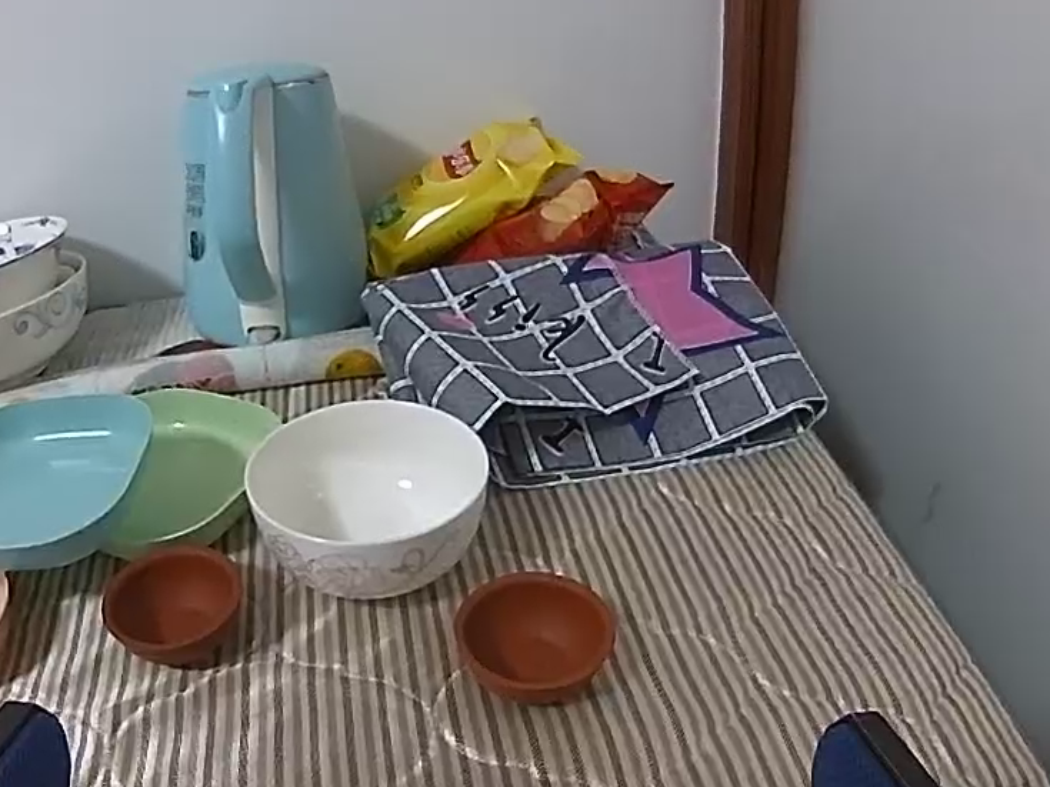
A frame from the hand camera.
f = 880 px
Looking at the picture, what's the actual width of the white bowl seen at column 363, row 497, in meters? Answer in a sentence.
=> The span of the white bowl seen at column 363, row 497 from edge to edge is 0.122 meters.
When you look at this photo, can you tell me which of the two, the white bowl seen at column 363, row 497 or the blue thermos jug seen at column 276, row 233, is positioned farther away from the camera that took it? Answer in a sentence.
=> Looking at the white bowl seen at column 363, row 497 and the blue thermos jug seen at column 276, row 233, the one further back is the blue thermos jug.
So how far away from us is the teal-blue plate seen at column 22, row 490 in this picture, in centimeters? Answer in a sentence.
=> From the viewpoint of this photo, the teal-blue plate seen at column 22, row 490 is 48.0 centimeters away.
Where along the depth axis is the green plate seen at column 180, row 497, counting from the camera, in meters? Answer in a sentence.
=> The distance from the camera to the green plate seen at column 180, row 497 is 0.517 meters.
